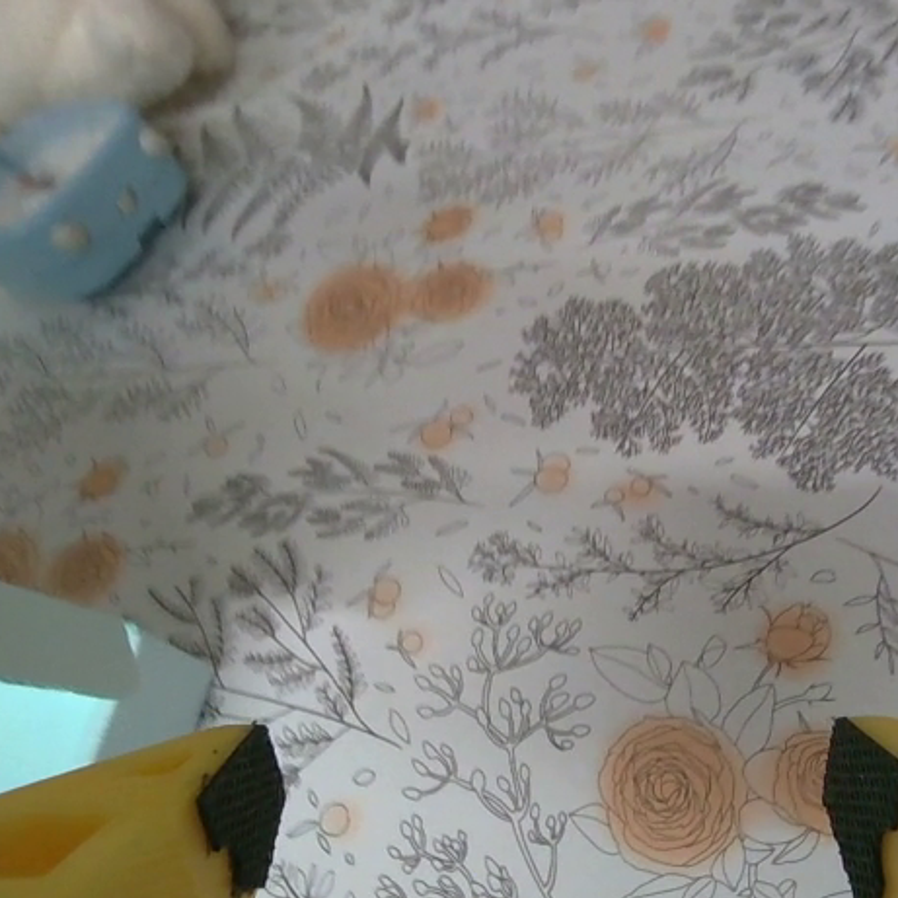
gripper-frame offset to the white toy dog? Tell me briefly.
Looks like 25.3 cm left, 9.6 cm up and 33.2 cm forward.
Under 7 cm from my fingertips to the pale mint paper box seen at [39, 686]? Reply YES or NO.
NO.
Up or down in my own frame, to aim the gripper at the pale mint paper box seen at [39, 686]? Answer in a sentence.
In the gripper frame, pointing straight at the pale mint paper box seen at [39, 686] requires the gripper to move down.
